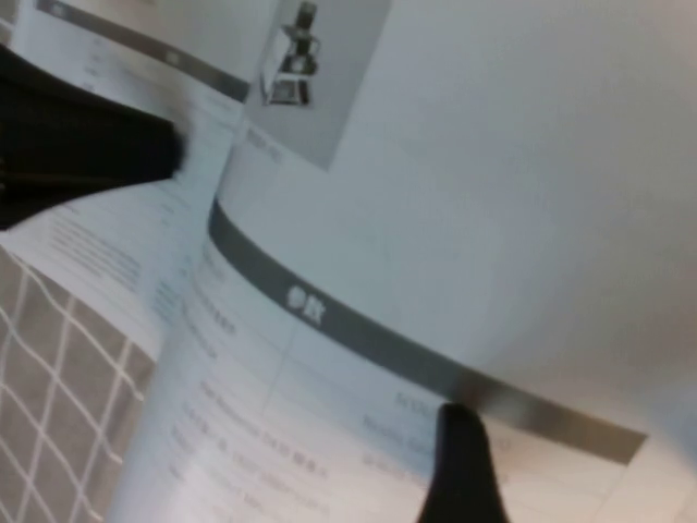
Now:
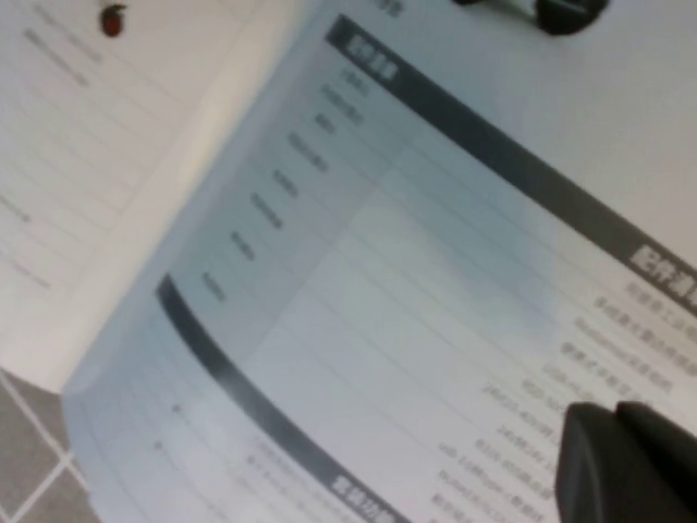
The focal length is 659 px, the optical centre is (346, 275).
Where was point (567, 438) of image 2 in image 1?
on the gripper
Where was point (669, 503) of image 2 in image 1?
on the gripper
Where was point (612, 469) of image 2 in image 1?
on the gripper
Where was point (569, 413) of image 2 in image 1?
on the gripper
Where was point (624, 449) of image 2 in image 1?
on the gripper
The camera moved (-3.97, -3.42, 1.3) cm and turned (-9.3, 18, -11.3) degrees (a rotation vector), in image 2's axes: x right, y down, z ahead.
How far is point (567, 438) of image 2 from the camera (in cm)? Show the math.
Match in image 1: it moves with the camera, so can't triangulate
Depth ≈ 11.3 cm
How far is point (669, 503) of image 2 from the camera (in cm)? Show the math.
Match in image 1: it moves with the camera, so can't triangulate
Depth ≈ 8.5 cm
